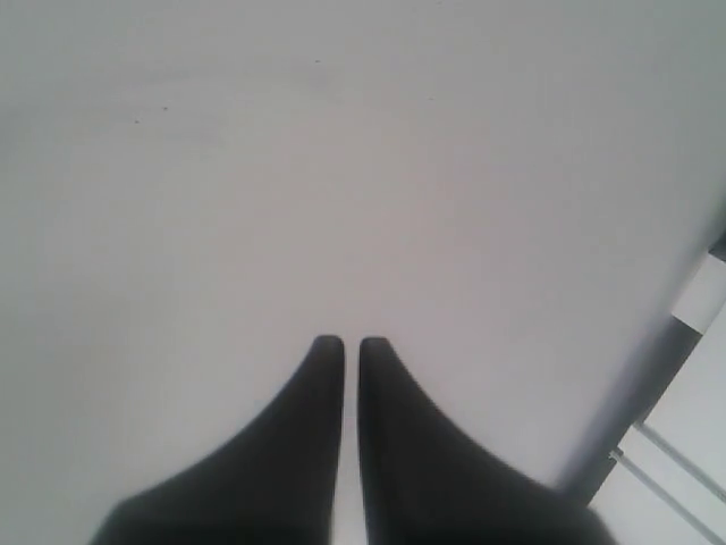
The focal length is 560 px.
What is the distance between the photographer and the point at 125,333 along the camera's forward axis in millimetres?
504

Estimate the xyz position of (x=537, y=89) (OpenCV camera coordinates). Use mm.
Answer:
(181, -161, 575)

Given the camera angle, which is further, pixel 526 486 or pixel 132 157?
pixel 132 157

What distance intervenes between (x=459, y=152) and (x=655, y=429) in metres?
0.565

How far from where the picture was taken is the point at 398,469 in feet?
0.219

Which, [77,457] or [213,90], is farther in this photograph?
[77,457]

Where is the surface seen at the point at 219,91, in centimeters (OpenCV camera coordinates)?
(-11.2, -12.3, 44.4)

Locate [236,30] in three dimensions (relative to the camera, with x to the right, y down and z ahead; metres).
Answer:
(-0.095, -0.165, 0.429)

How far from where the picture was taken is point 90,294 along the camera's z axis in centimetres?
46.9

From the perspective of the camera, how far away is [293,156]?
1.624 feet

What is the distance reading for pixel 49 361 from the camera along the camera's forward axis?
479mm

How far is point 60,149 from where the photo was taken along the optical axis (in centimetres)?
40.2

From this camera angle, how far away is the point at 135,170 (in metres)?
0.439

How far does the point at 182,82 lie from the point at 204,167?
7.0 cm

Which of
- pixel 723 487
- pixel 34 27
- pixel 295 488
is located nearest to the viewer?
pixel 295 488

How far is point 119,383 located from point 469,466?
1.704ft

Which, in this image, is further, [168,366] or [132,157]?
[168,366]

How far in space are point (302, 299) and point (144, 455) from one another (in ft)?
0.719

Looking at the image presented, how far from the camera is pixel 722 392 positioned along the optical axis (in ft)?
2.482

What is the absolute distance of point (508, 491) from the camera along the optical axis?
0.063 m

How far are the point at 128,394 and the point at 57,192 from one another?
8.46 inches

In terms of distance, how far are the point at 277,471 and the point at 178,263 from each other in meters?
0.457

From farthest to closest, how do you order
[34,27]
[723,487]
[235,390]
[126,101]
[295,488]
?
[723,487] → [235,390] → [126,101] → [34,27] → [295,488]
